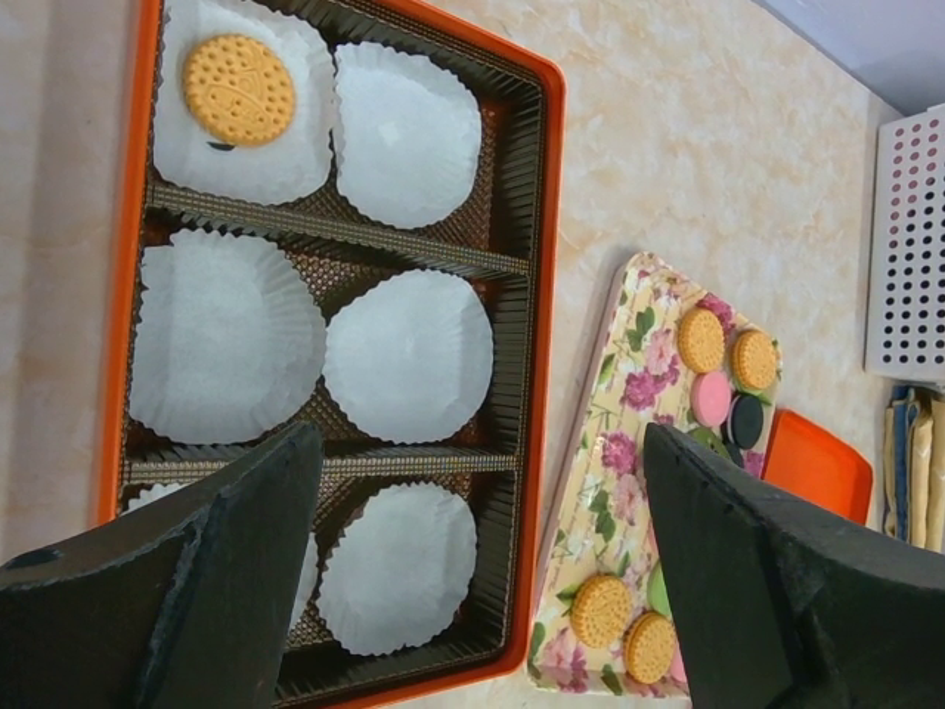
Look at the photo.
Using the orange box located at (x=471, y=259) as the origin, is the orange cookie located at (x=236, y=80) up or down along the image's vertical axis?
[A] up
[B] down
[A] up
Judging by the camera view, is the floral tray located at (x=601, y=542) within 0.8 m of the gripper's fingertips, straight-line?
[A] Yes
[B] No
[A] Yes
The orange cookie is where the floral tray located at (x=601, y=542) needs to go. Does it have to move closer to the camera or farther from the camera?
[A] farther
[B] closer
[B] closer
I need the orange cookie at the orange box located at (x=471, y=259). Do I move it left or right in the picture?
[A] left
[B] right
[B] right
